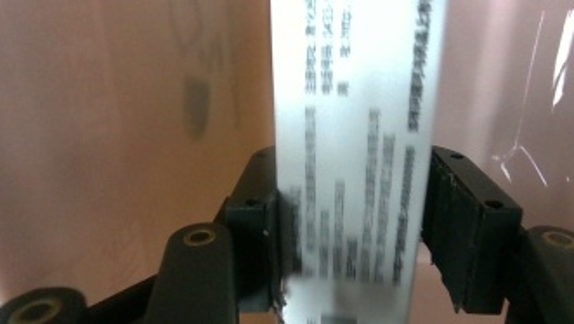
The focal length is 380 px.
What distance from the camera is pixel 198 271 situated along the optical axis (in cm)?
6.4

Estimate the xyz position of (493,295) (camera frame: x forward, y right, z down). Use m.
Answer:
(0.073, 0.042, 0.027)

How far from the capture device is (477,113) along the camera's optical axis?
150 mm

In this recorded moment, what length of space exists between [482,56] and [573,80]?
0.04m

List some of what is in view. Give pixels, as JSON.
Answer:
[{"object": "narrow white printed carton", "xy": [356, 125]}]

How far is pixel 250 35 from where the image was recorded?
16.2cm

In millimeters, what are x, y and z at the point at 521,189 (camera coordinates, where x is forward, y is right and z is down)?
(158, 104, 12)

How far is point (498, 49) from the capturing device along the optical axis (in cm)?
13.9

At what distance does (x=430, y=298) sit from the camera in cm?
19.3

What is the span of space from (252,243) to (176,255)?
0.048 ft

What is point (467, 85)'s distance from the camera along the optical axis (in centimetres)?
14.6

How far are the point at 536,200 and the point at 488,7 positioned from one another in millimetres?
87

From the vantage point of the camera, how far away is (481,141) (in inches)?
6.06

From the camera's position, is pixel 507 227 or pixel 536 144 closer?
pixel 507 227

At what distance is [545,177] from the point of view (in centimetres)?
15.4

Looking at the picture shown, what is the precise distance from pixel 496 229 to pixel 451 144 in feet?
0.32
